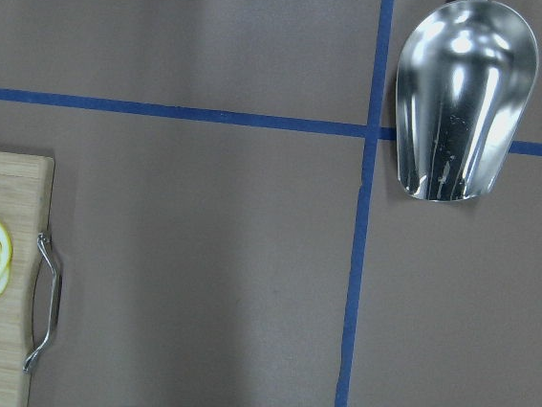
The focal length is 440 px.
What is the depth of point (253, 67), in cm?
36.5
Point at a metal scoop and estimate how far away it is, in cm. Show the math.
Pixel: (468, 61)
Endpoints: (416, 197), (494, 2)
Apparent size = √((494 - 416)² + (197 - 2)²) = 210 px
True size ≈ 14.8 cm
Depth = focal length · true size / apparent size = 440 · 14.8 / 210 = 31.0 cm
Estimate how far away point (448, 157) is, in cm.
32.9
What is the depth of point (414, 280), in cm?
35.6
